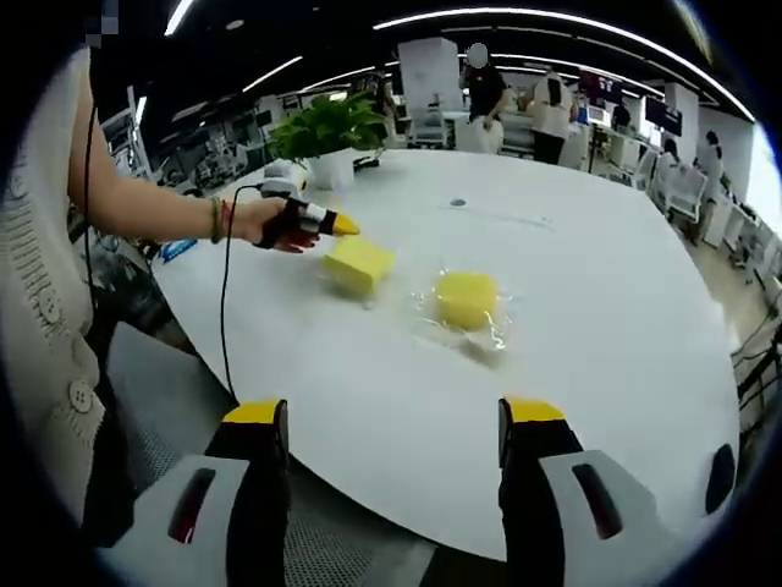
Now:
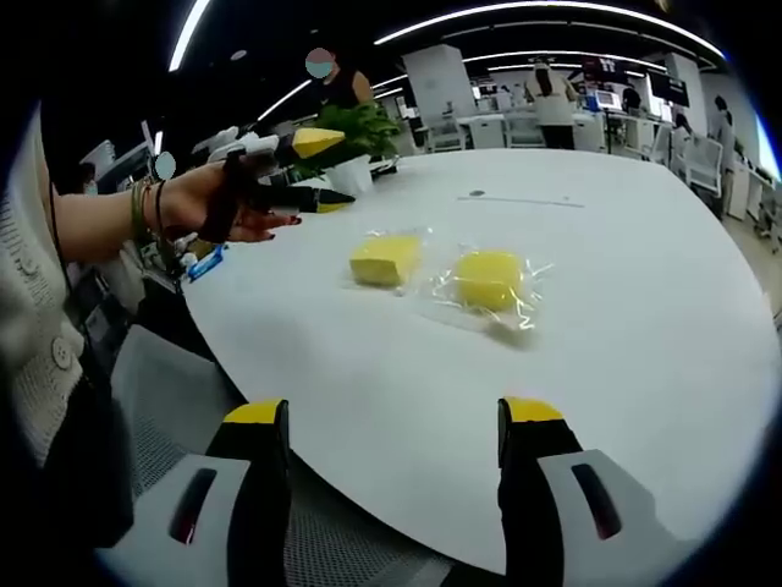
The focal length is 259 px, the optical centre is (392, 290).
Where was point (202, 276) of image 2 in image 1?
[176, 258]
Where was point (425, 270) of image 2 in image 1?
[402, 284]
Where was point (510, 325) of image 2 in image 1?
[482, 345]
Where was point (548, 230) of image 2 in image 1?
[523, 252]
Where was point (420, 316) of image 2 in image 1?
[400, 328]
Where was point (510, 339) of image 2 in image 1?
[482, 358]
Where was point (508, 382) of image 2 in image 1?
[481, 397]
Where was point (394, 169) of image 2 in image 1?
[376, 162]
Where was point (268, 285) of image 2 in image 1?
[246, 278]
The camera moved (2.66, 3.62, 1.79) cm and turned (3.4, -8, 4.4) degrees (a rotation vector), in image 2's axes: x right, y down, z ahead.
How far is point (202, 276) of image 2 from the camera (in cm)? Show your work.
Match in image 1: (176, 258)
Lens distortion: too large to triangulate
Estimated depth ≈ 79.5 cm
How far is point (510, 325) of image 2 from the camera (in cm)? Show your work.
Match in image 1: (482, 345)
Lens distortion: too large to triangulate
Estimated depth ≈ 25.5 cm
